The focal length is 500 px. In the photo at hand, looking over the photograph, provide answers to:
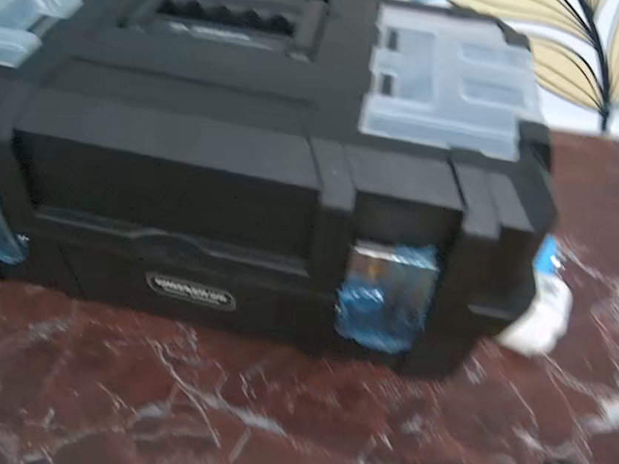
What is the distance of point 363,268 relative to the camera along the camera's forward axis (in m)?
0.27

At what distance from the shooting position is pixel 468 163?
0.24 m

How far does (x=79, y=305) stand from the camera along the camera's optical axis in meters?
0.38

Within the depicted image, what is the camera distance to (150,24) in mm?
308

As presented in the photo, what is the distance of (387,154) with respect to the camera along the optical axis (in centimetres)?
24.6

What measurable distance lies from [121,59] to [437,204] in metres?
0.19

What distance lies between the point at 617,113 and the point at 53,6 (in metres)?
0.59

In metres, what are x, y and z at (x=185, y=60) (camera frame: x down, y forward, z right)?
(-0.093, 0.282, -0.072)

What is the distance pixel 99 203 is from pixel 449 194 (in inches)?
7.54

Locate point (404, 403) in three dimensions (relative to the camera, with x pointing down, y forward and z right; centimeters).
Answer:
(11.1, 36.0, 6.6)

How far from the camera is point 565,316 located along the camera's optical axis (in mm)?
382

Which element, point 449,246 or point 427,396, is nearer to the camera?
point 449,246

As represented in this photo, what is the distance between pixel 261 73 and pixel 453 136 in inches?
4.33

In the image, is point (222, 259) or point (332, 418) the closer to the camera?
point (222, 259)

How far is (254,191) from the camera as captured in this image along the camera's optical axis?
253 millimetres

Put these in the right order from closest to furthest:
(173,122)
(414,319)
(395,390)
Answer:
(173,122), (414,319), (395,390)

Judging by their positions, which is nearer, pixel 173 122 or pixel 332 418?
pixel 173 122

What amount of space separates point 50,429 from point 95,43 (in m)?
0.23

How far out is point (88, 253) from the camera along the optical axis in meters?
0.32

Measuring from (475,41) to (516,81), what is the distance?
0.04m

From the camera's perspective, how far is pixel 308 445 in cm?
33.6

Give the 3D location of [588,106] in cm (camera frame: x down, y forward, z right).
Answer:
(-13.7, 57.8, 32.0)

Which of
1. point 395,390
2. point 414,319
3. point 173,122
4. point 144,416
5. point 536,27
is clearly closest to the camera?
point 173,122
